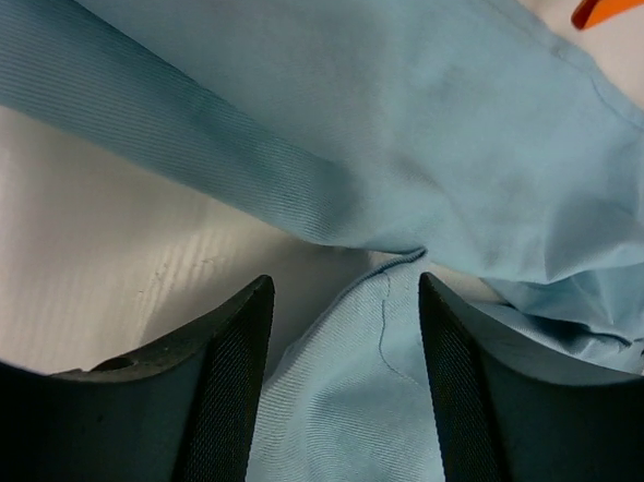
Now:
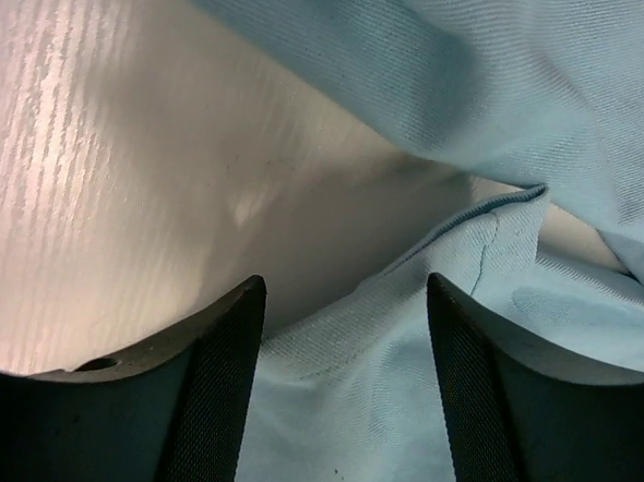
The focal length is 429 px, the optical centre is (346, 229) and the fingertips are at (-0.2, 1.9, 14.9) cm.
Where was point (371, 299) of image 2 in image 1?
[299, 359]
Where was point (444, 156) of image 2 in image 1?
[338, 241]
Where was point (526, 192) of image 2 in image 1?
[410, 255]
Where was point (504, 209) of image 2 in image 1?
[394, 270]
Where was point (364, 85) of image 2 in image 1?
[268, 199]
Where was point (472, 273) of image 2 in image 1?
[376, 323]
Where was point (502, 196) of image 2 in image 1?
[392, 261]
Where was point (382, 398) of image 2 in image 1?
[316, 448]
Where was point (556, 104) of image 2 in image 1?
[419, 192]
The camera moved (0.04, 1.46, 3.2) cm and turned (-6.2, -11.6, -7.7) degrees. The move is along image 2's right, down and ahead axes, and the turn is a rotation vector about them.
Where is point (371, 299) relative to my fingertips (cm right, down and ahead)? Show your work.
Match in image 1: (299, 359)
Lens distortion: small
Corrected for the turn = (299, 359) rotated by (6.2, 11.6, 7.7) degrees = (373, 308)
Parallax in y = 308 - 299 = 9 px, too small to triangulate
Depth ≈ 16.0 cm
Right of the camera = (x - centre x) × depth / focal length = (371 - 346) × 16.0 / 429 = 0.9 cm
Down from the camera = (y - centre y) × depth / focal length = (299 - 229) × 16.0 / 429 = 2.6 cm
Offset = (right, down, depth) - fingertips = (0.9, 2.6, 16.0) - (-0.2, 1.9, 14.9) = (1.1, 0.7, 1.1) cm
Between the fingers? maybe
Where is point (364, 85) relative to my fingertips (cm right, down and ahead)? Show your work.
Match in image 1: (268, 199)
Lens distortion: small
Corrected for the turn = (268, 199) rotated by (6.2, 11.6, 7.7) degrees = (363, 148)
Parallax in y = 148 - 85 = 63 px
Pixels from centre = 148 - 229 = -81 px
Depth = (focal length × move down - pixels from centre × move ahead) / parallax = (429 × 1.46 - (-81) × 3.2) / 63 = (626.34 - (-259.2)) / 63 = 885.54 / 63 = 14.1 cm
Right of the camera = (x - centre x) × depth / focal length = (364 - 346) × 14.1 / 429 = 0.6 cm
Down from the camera = (y - centre y) × depth / focal length = (85 - 229) × 14.1 / 429 = -4.7 cm
Offset = (right, down, depth) - fingertips = (0.6, -4.7, 14.1) - (-0.2, 1.9, 14.9) = (0.8, -6.6, -0.8) cm
Between the fingers? no
